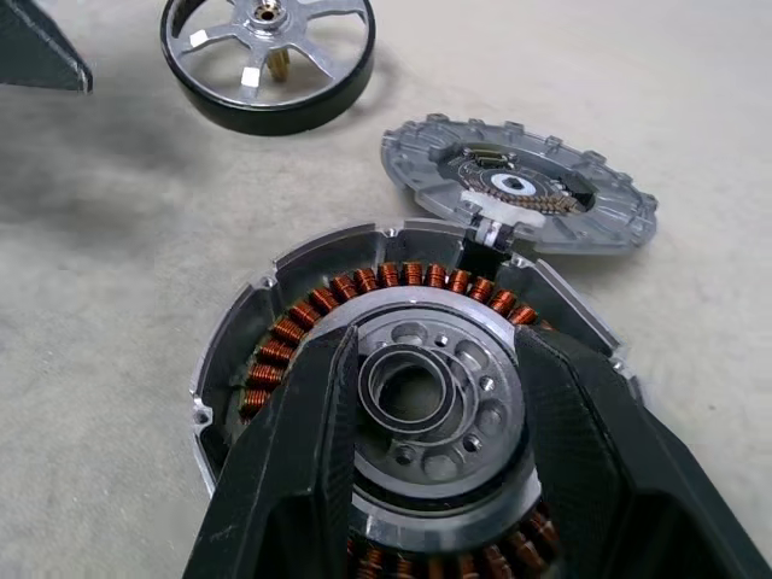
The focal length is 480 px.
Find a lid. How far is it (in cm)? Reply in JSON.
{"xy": [513, 183], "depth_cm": 16.1}
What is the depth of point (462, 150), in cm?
17.7
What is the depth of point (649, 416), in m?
0.07
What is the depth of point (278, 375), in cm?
10.4
